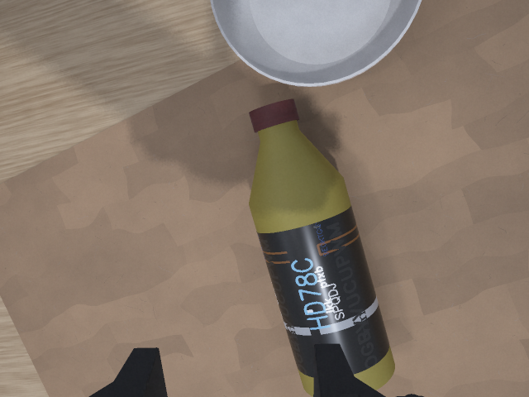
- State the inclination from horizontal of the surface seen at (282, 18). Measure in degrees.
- 0°
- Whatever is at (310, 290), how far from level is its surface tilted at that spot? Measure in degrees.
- 4°
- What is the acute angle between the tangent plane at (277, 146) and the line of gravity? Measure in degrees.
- 63°
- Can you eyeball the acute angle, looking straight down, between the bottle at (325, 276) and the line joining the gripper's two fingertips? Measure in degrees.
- 75°
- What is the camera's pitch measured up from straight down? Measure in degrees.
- 16°
